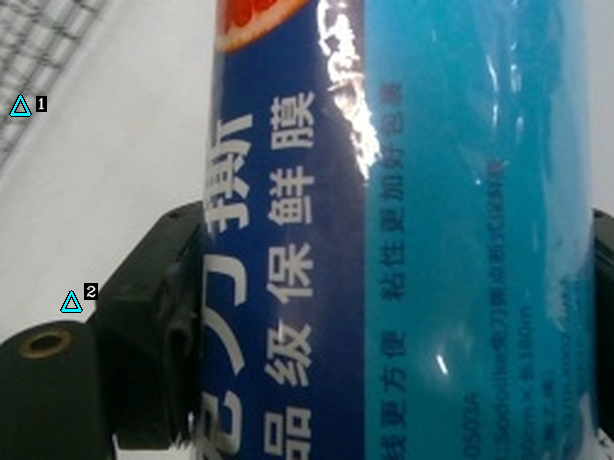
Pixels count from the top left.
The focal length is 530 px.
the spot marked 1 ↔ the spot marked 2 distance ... 3.1 inches.
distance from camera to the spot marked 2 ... 7.5 inches.
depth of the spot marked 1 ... 8.1 inches.
